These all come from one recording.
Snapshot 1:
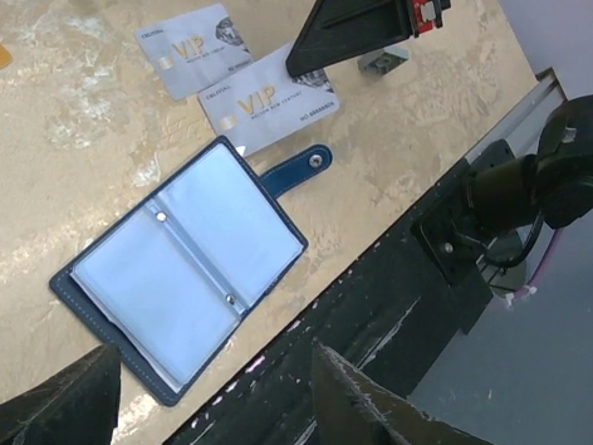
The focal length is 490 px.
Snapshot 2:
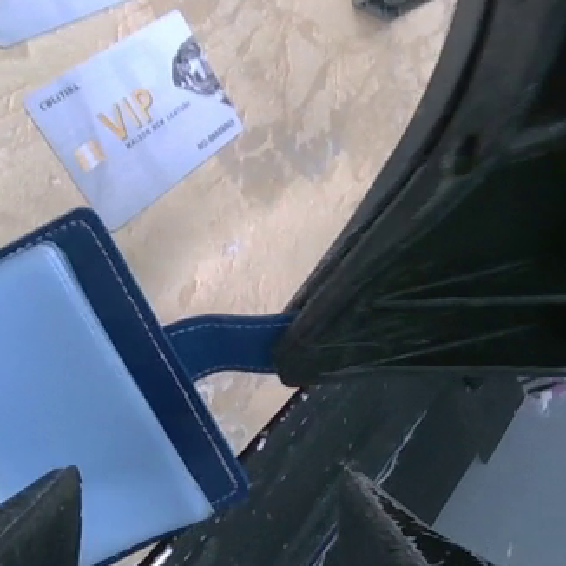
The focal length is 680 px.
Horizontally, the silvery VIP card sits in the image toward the left.
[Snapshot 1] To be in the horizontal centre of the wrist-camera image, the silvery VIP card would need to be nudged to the right.
